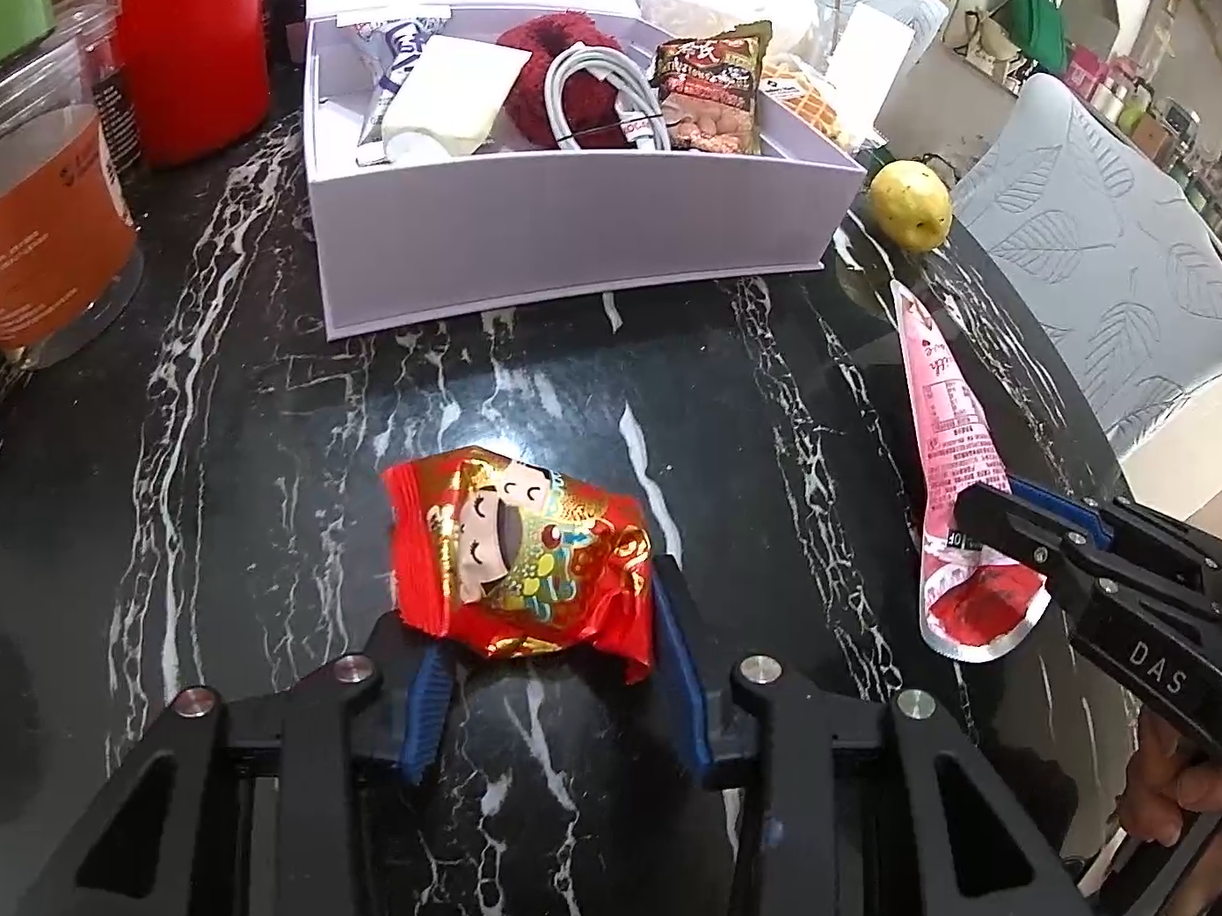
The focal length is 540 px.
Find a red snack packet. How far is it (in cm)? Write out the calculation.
Position in the image: (519, 553)
Opposite edges: (391, 535), (653, 582)
Span in pixels = √((653 − 391)² + (582 − 535)²) = 266 px
Real span ≈ 5.4 cm
Distance from the camera = focal length × real span / span in pixels = 540 × 5.4 / 266 = 11.0 cm
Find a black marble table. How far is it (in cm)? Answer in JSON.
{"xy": [272, 535], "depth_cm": 12.7}
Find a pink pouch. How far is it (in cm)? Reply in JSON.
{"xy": [945, 412], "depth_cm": 15.8}
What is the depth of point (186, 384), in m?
0.148
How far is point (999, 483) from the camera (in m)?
0.141
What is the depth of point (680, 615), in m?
0.092
